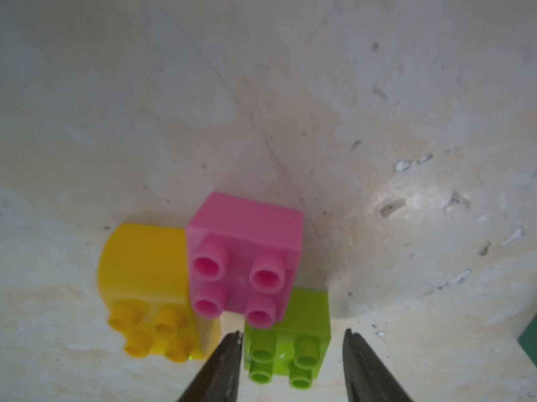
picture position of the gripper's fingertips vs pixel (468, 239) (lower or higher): lower
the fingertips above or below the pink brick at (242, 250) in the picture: below
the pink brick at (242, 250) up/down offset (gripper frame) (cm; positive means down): -5.1
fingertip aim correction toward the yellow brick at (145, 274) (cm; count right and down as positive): (-4.7, -3.7)
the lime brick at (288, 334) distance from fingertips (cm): 2.0
